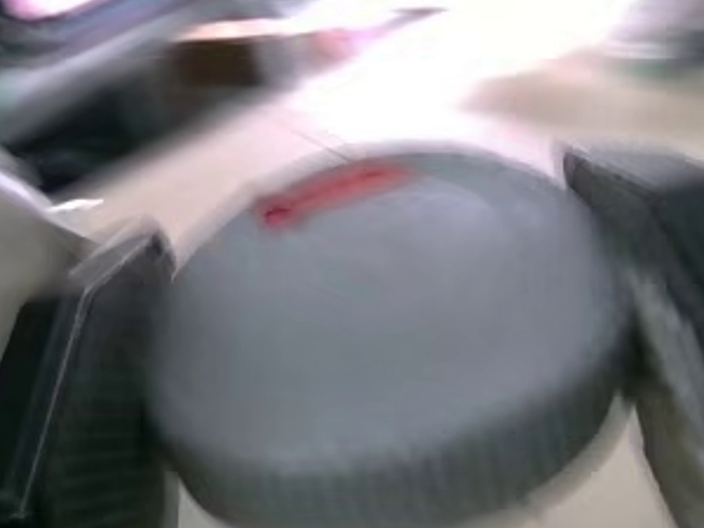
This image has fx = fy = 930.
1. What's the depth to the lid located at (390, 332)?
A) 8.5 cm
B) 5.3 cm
A) 8.5 cm
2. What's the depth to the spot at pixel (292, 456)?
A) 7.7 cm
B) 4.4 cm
A) 7.7 cm
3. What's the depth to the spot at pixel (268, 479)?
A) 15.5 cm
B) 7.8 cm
B) 7.8 cm
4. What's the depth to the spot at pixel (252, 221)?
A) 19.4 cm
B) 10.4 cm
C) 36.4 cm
B) 10.4 cm
